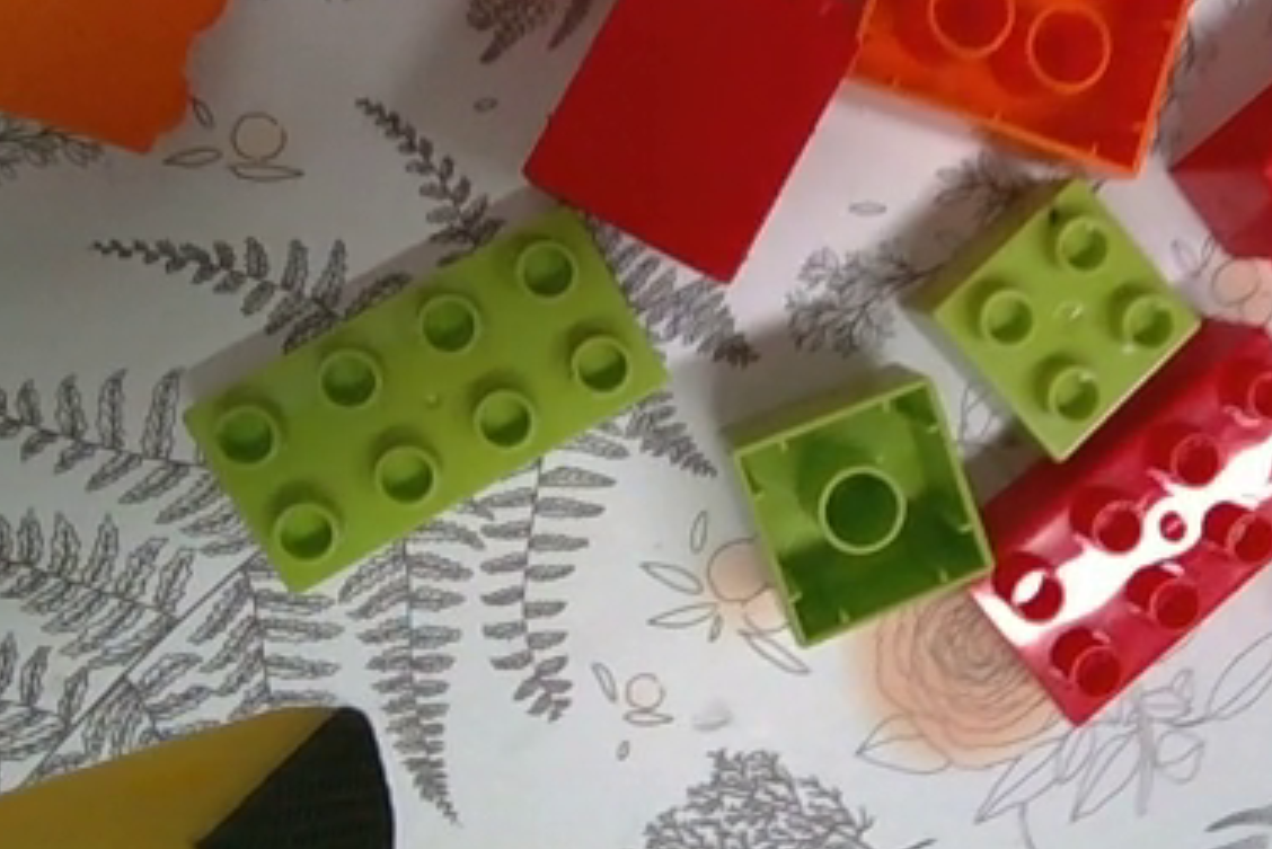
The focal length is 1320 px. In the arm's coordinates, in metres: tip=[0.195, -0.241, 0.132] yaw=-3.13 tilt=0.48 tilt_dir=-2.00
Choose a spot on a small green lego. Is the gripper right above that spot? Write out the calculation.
Small green lego: at (860, 509)
Where the gripper would land: (680, 485)
Gap right in the picture: about 0.026 m
Gap up in the picture: about -0.002 m
Picture right, in the arm's axes = (cos(yaw), sin(yaw)) = (cos(-3.13), sin(-3.13)) = (-1.000, -0.012)
Picture up, in the arm's axes = (-sin(yaw), cos(yaw)) = (0.012, -1.000)
Move = gap right * picture right + gap up * picture up = 0.026 * (-1.000, -0.012) + (-0.002) * (0.012, -1.000) = (-0.026, 0.002) m
Target = tip + move = (0.195, -0.241) + (-0.026, 0.002) = (0.169, -0.239) m
Distance to move = sqrt((-0.026)^2 + 0.002^2) = 0.026 m
Lined up (within 0.02 m)? 0.026 >= 0.02, so no
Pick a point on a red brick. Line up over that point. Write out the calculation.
Red brick: at (1165, 519)
Where the gripper would land: (680, 485)
Gap right in the picture: about 0.074 m
Gap up in the picture: about -0.007 m
Picture right, in the arm's axes = (cos(yaw), sin(yaw)) = (cos(-3.13), sin(-3.13)) = (-1.000, -0.012)
Picture up, in the arm's axes = (-sin(yaw), cos(yaw)) = (0.012, -1.000)
Move = gap right * picture right + gap up * picture up = 0.074 * (-1.000, -0.012) + (-0.007) * (0.012, -1.000) = (-0.074, 0.006) m
Target = tip + move = (0.195, -0.241) + (-0.074, 0.006) = (0.121, -0.235) m
Distance to move = sqrt((-0.074)^2 + 0.006^2) = 0.074 m
Already lined up (within 0.02 m)? 0.074 >= 0.02, so no
